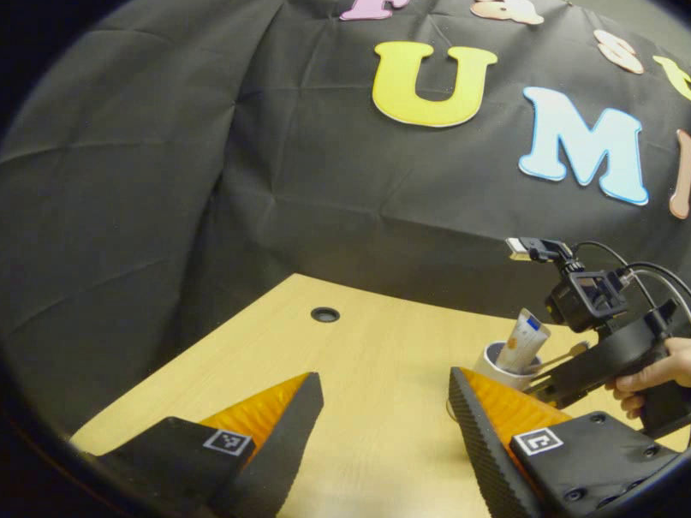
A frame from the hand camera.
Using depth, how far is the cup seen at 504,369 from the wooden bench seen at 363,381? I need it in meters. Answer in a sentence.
It's about 0.215 metres.
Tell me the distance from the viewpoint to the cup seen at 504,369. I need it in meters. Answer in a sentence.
The cup seen at 504,369 sits about 0.280 metres away.
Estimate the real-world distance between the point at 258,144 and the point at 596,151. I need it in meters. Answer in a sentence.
It comes to 1.038 metres.
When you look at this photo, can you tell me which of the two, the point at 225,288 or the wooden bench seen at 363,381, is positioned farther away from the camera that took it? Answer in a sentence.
That's the point at 225,288.
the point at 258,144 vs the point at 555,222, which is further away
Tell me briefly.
the point at 258,144
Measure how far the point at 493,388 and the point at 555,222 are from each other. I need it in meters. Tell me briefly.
0.673 metres or so.
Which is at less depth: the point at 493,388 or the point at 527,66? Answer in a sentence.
The point at 493,388 is closer to the camera.
